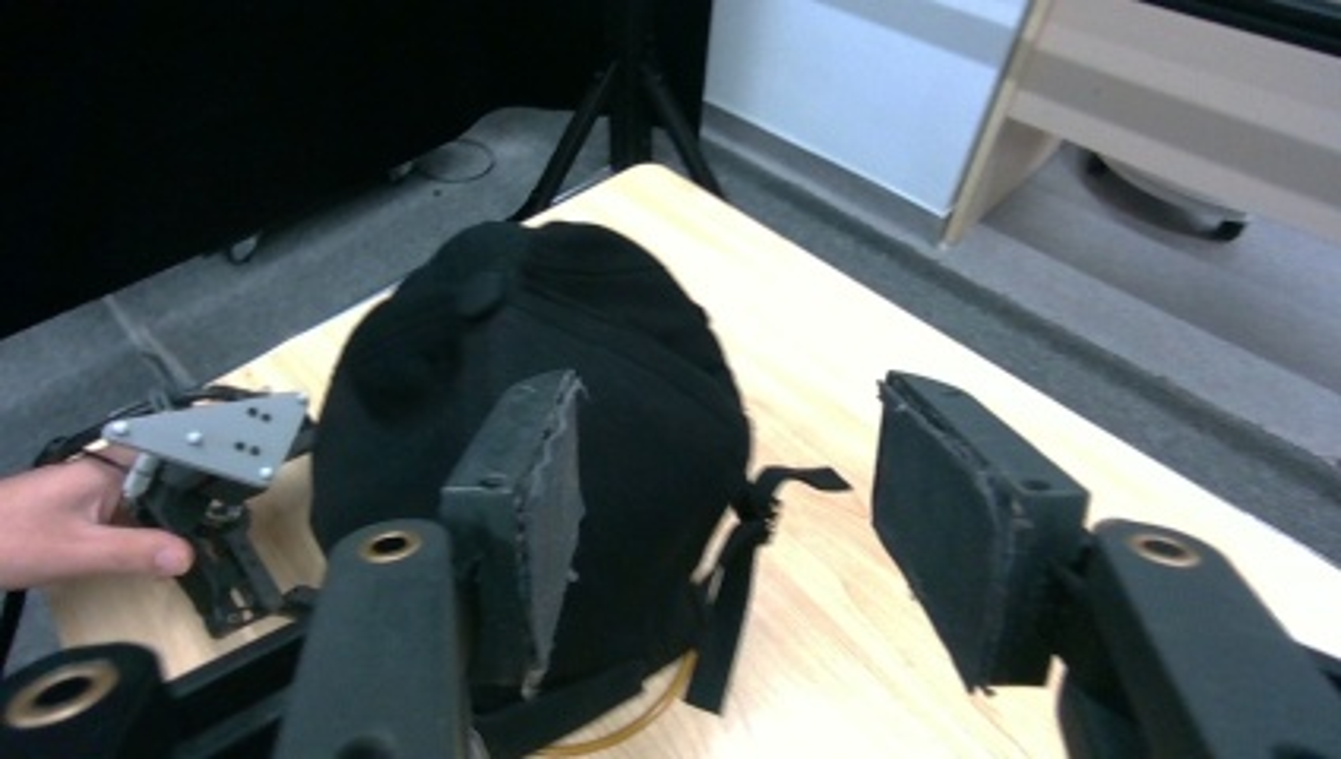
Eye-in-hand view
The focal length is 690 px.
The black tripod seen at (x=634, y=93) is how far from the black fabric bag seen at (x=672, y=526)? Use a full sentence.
The black fabric bag seen at (x=672, y=526) and the black tripod seen at (x=634, y=93) sit about 152.9 centimeters from each other.

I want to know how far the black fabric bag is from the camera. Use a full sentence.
Seen from the camera, the black fabric bag lies at a depth of 21.4 centimeters.

